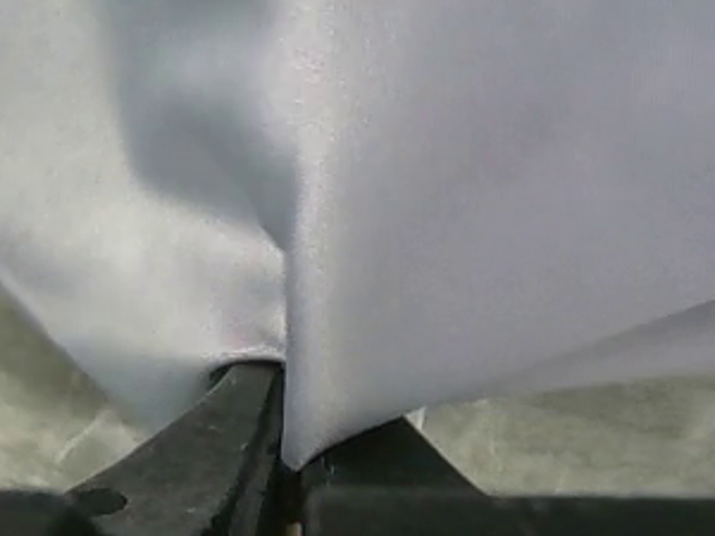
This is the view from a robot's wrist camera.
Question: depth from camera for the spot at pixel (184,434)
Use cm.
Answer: 9.3 centimetres

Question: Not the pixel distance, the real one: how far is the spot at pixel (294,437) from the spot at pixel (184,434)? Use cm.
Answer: 1.1 centimetres

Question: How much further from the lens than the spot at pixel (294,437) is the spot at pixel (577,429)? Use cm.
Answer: 19.6 centimetres

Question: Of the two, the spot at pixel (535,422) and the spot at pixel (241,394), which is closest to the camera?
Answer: the spot at pixel (241,394)

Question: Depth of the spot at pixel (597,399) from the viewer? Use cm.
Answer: 28.6 centimetres

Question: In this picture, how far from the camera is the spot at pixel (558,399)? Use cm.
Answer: 28.9 centimetres

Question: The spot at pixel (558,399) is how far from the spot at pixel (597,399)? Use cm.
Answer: 1.1 centimetres

